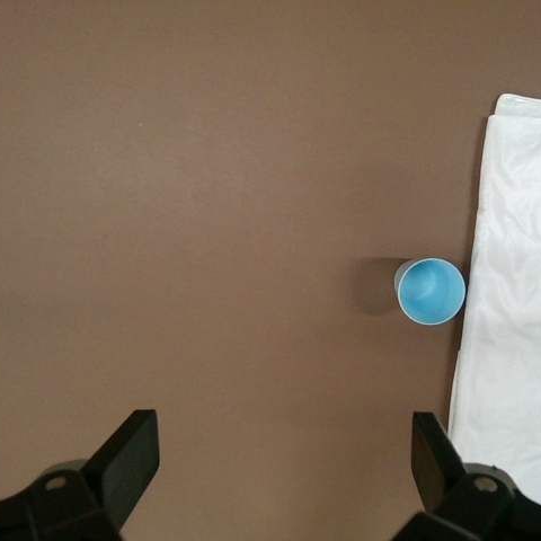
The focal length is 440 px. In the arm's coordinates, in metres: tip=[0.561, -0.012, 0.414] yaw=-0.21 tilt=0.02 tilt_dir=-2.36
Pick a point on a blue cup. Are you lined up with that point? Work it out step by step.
Blue cup: pixel (429, 286)
Spot straight below the gripper: (309, 288)
Error right in the picture ≈ 0.156 m
Error up in the picture ≈ 0.002 m
Picture right, in the arm's axes = (cos(yaw), sin(yaw)) = (cos(-0.21), sin(-0.21)) = (0.978, -0.208)
Picture up, in the arm's axes = (-sin(yaw), cos(yaw)) = (0.208, 0.978)
Move = error right × picture right + error up × picture up = 0.156 × (0.978, -0.208) + 0.002 × (0.208, 0.978) = (0.153, -0.030) m
Goal = tip + move = (0.561, -0.012) + (0.153, -0.030) = (0.714, -0.042) m
Distance to move = √(0.153² + (-0.030)²) = 0.156 m
Lined up (within 0.02 m)? 0.156 ≥ 0.02, so no
